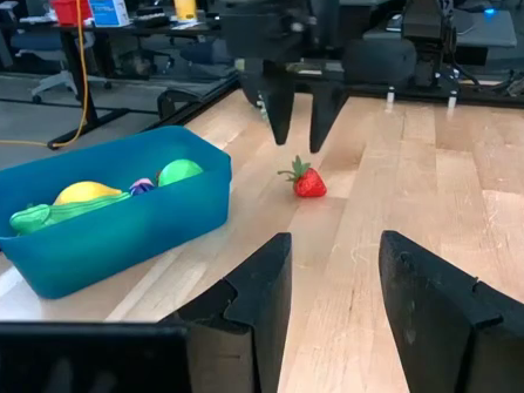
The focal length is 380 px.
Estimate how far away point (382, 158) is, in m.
0.484
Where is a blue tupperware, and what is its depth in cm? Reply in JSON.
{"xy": [81, 250], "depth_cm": 28.2}
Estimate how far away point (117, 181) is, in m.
0.397
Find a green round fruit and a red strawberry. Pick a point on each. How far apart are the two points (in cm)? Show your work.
Green round fruit: at (185, 165), depth ≈ 37.0 cm
Red strawberry: at (306, 177), depth ≈ 40.4 cm
Offset across the image ≈ 11.9 cm
Depth offset = 40.4 - 37.0 = 3.4 cm
Total distance = √(offset across the image² + depth offset²) = √(11.9² + 3.4²) = 12.4 cm
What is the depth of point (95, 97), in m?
3.366
